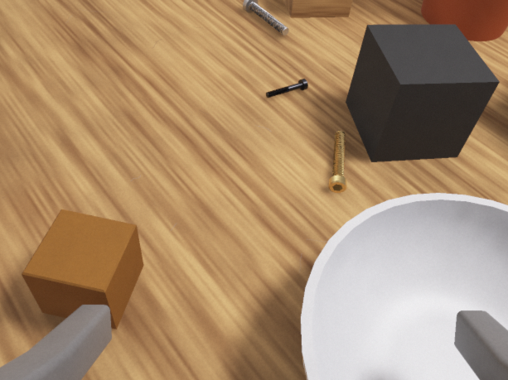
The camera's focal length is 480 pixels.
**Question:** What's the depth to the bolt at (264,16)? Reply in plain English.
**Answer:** About 28.7 cm from the camera.

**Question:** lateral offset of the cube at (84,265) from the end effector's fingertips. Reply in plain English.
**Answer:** My estimate is 5.9 cm to the left.

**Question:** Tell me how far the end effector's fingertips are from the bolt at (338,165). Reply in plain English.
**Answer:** The fingertips are 9.5 cm from the bolt at (338,165).

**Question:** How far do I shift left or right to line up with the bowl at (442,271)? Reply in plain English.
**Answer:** Estimate: 5.9 cm to the right.

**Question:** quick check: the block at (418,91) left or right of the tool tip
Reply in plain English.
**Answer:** That's right.

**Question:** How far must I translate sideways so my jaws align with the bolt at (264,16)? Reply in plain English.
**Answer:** For the bolt at (264,16): 1.1 cm to the left.

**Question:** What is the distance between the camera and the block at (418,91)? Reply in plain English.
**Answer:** Approximately 19.5 cm.

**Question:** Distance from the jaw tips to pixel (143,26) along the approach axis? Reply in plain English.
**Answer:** 16.2 cm or so.

